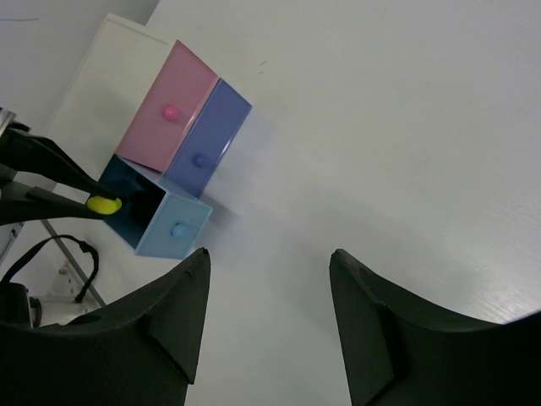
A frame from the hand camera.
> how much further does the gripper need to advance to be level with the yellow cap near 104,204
12.8 cm
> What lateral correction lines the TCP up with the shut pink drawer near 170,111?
left 12.5 cm
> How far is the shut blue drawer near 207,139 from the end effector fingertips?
36.3 cm
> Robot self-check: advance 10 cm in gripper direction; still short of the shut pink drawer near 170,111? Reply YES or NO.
YES
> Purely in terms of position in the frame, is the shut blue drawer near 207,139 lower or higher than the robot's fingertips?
higher
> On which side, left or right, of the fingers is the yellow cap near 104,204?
left
